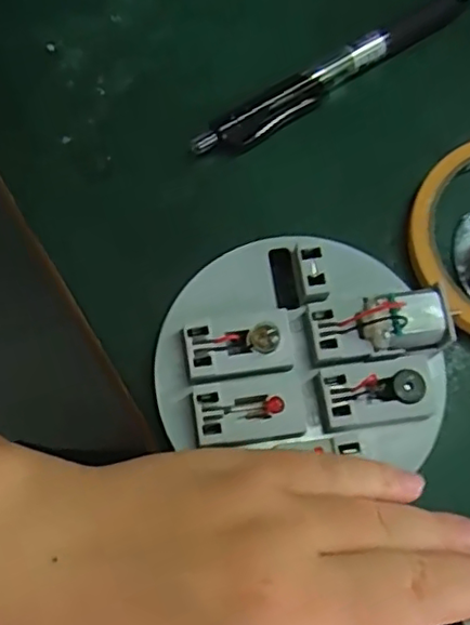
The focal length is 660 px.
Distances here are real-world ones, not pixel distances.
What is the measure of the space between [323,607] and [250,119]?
7.42 inches

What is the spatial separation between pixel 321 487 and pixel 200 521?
0.04 metres

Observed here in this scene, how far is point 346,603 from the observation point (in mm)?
169

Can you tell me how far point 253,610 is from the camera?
0.16 m

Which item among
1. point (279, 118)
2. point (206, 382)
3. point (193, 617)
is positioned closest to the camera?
point (193, 617)

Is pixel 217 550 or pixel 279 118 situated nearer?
pixel 217 550

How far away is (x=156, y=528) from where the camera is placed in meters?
0.17

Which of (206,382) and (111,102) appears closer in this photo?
(206,382)

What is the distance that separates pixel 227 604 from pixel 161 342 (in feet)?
0.34

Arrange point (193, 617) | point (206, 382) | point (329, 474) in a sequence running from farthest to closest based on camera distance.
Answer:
point (206, 382), point (329, 474), point (193, 617)

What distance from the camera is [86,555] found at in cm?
17.0

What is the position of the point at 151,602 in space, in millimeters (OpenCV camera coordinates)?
(-21, 73, 162)

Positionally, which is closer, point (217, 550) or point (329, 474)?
point (217, 550)

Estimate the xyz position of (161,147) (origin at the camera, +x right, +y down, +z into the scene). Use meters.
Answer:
(-0.030, -0.068, 0.279)

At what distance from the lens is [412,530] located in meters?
0.20

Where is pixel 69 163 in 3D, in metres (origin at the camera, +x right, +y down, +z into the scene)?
(-0.069, -0.062, 0.280)

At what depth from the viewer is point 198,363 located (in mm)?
228

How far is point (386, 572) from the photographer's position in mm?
177

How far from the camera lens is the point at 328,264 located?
24.1 centimetres

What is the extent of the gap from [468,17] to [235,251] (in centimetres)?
15.7

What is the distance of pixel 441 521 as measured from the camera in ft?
0.69

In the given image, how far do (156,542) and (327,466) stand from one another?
0.193ft

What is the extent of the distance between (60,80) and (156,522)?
19.6 cm
